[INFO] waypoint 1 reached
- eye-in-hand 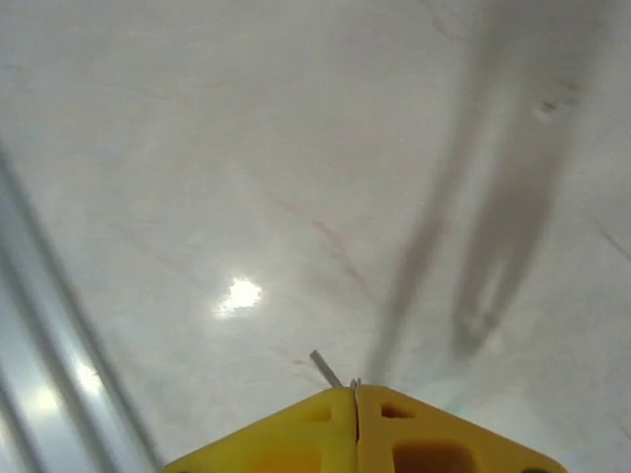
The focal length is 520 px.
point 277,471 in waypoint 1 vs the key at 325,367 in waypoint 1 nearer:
Point 277,471 in waypoint 1.
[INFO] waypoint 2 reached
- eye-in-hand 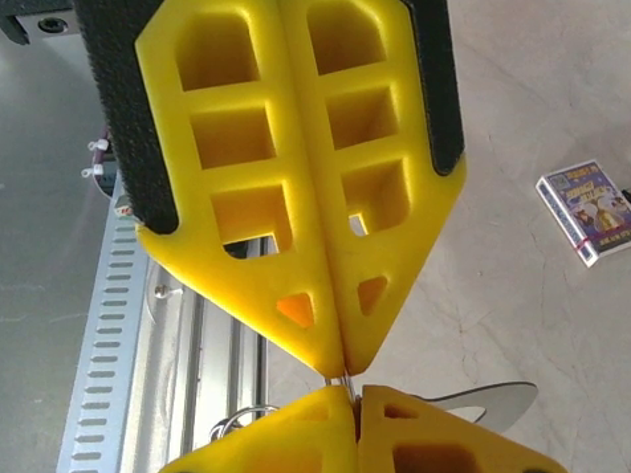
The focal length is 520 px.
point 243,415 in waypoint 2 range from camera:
37.4 cm.
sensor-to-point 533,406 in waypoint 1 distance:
13.7 cm.
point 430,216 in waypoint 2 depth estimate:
8.0 cm.
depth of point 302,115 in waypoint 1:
15.9 cm.
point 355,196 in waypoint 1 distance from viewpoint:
15.4 cm.
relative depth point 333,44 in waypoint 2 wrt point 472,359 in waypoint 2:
-31.4 cm.
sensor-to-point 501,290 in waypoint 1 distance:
13.9 cm.
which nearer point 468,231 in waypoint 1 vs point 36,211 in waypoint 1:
Point 468,231 in waypoint 1.
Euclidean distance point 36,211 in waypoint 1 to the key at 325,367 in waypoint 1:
12.4 cm.
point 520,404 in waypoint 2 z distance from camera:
37.5 cm.
